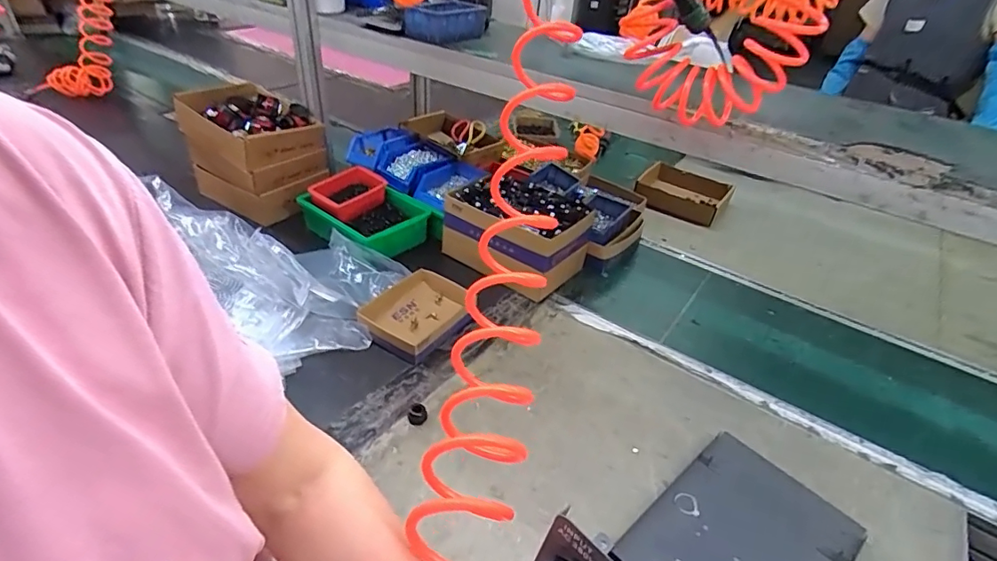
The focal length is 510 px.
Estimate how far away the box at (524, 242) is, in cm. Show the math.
Opposite edges: (447, 194), (583, 266)
Actual size ≈ 31.7 cm
Apparent size = √((583 − 447)² + (266 − 194)²) = 154 px
Depth = focal length × actual size / apparent size = 510 × 31.7 / 154 = 105.0 cm
